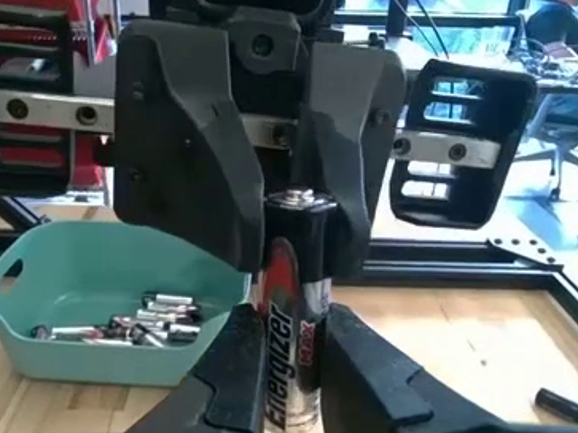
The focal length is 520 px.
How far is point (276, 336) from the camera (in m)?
0.099
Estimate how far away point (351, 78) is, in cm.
14.1
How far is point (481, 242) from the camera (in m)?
0.594
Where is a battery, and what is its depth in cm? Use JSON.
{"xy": [293, 280], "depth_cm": 9.3}
